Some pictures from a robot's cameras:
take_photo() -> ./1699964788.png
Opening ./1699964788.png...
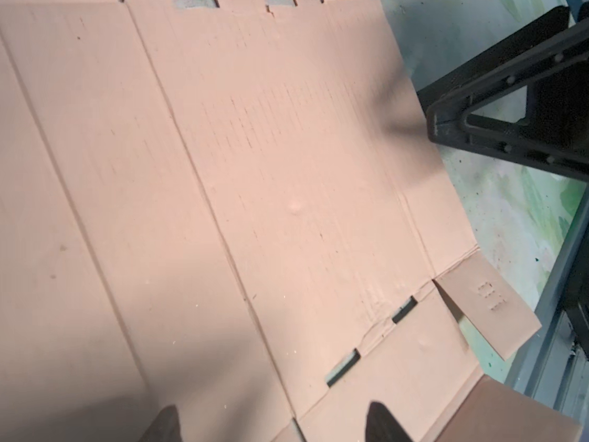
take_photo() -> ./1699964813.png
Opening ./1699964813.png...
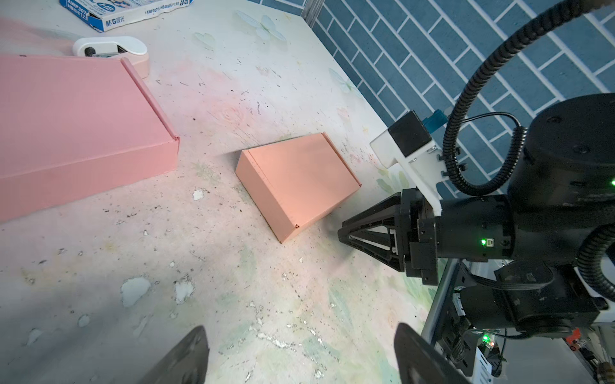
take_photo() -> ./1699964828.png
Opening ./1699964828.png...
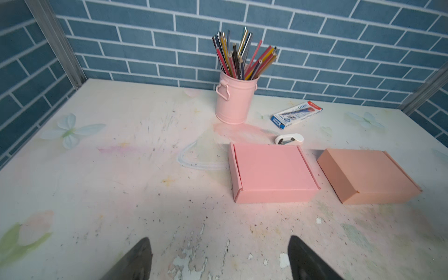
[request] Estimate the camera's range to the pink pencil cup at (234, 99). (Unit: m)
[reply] 0.378 m.
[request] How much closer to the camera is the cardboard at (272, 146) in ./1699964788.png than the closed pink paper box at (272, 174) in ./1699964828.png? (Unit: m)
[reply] 0.144 m.
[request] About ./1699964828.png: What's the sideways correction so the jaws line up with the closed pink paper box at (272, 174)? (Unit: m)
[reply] Right 0.103 m.
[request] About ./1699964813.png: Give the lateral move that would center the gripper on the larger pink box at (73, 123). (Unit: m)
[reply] Left 0.175 m.
